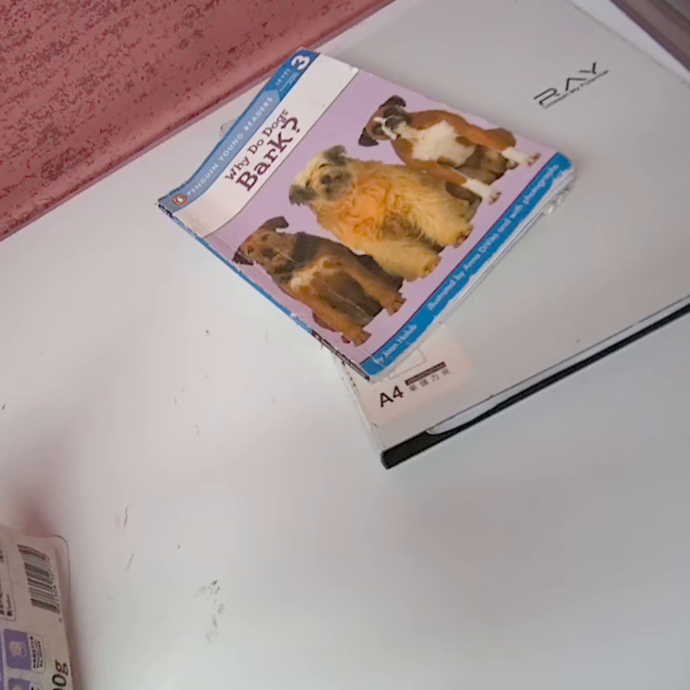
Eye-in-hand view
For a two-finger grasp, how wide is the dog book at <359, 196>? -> 15.2cm.
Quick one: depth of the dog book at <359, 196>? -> 38.9cm.
